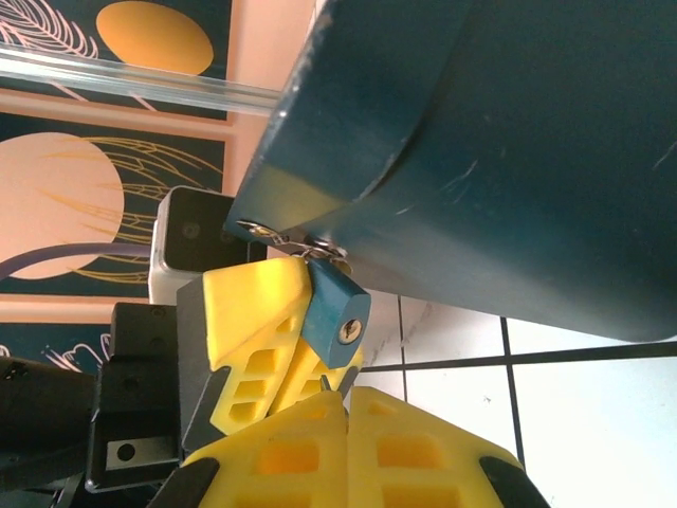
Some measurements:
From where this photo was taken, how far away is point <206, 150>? 78.1 centimetres
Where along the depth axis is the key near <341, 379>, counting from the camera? 14.9 centimetres
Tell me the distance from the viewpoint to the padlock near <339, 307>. 11.3 centimetres
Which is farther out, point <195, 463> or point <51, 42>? point <51, 42>
